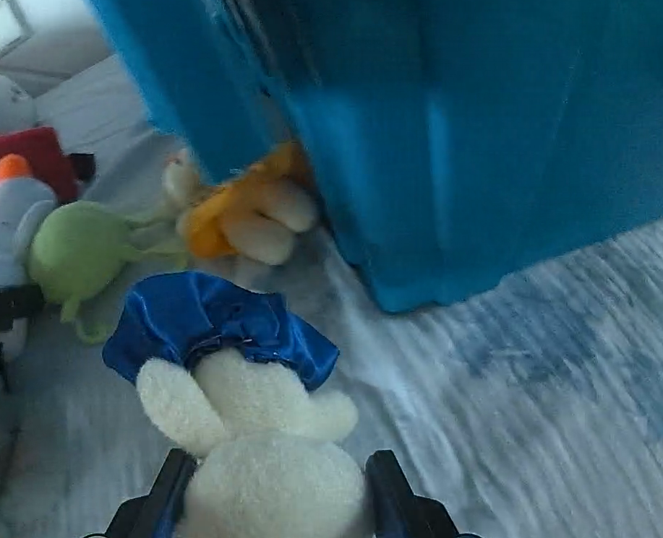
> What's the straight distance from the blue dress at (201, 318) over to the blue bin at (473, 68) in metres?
The actual distance between the blue dress at (201, 318) and the blue bin at (473, 68) is close to 0.098 m.
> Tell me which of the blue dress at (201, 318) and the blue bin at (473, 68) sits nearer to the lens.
Measured from the camera, the closer of the blue dress at (201, 318) and the blue bin at (473, 68) is the blue bin.
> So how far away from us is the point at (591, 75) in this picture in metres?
The depth of the point at (591, 75) is 0.109 m.
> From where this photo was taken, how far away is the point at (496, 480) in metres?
The distance from the camera to the point at (496, 480) comes out to 0.146 m.
